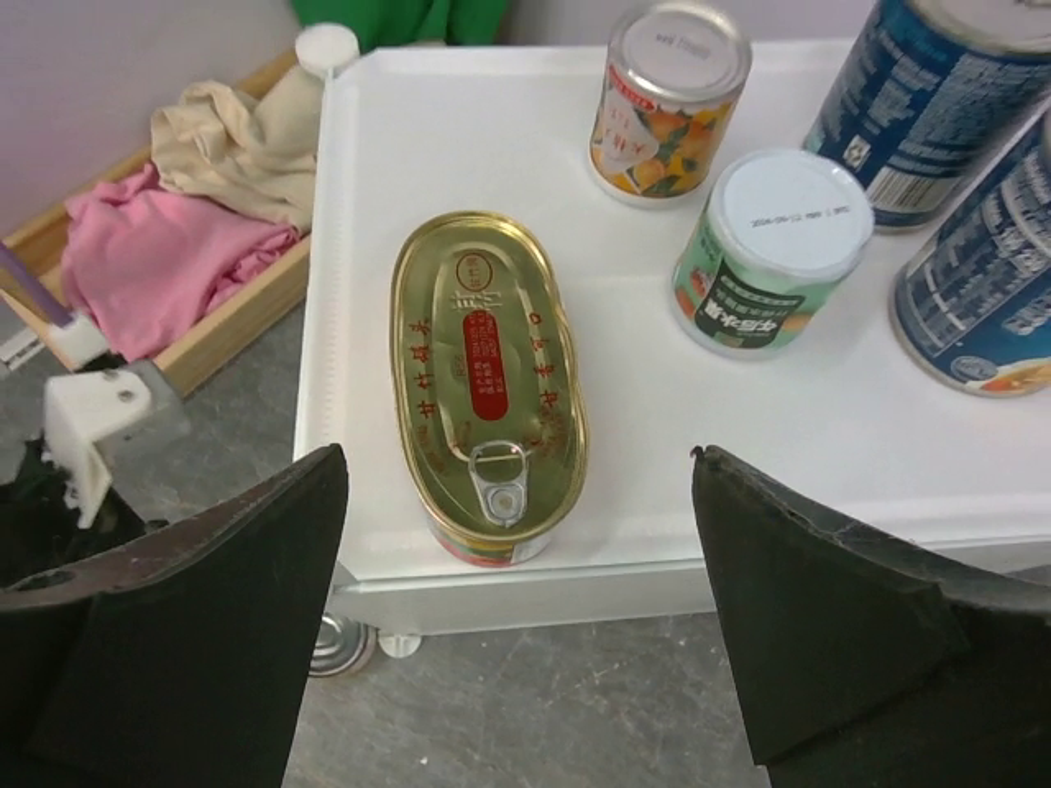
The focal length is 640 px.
What's the actual width across the small green-white can? Tell me briefly.
=> About 5.7 cm, judging by the image.
Depth of the small green-white can from the viewer? Tell me briefly.
=> The depth is 24.9 cm.
How long does the small green-white can measure from end to end? Tell me briefly.
=> Approximately 9.1 cm.
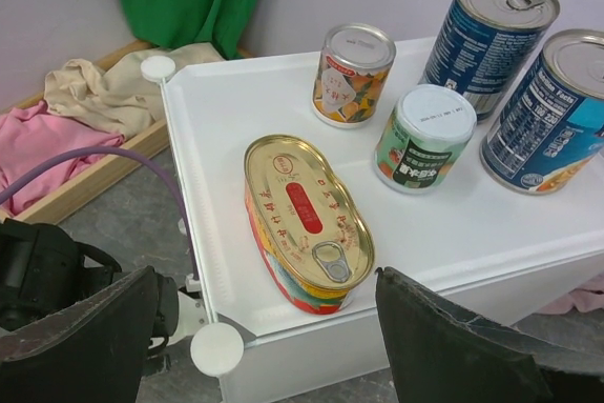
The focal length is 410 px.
Depth of the small green-white can from the viewer? Tell me briefly.
=> The depth is 32.2 cm.
